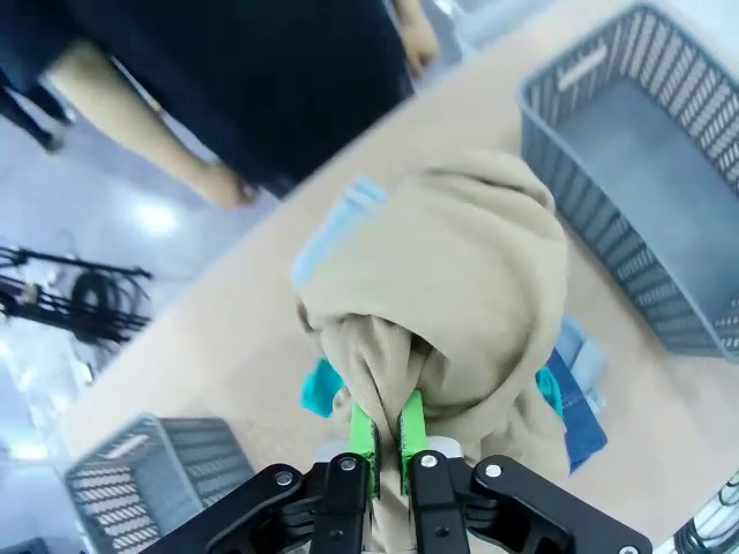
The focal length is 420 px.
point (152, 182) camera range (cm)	172.8
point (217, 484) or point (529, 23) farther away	point (529, 23)
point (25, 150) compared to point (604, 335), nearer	point (604, 335)
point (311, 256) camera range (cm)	42.1
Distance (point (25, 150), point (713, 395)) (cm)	352.5
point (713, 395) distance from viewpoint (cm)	33.0
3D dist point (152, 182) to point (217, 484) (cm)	172.0
